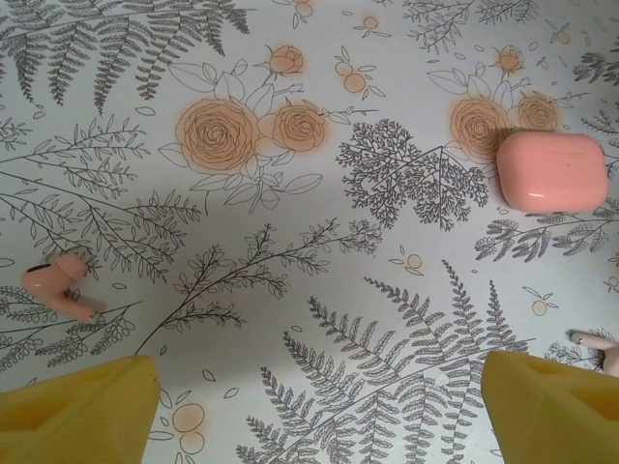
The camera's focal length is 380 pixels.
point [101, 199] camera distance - 17.0 cm
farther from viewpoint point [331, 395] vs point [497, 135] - point [497, 135]
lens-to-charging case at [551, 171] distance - 19.4 cm
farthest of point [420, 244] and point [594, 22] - point [594, 22]
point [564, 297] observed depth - 20.3 cm
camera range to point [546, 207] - 19.6 cm
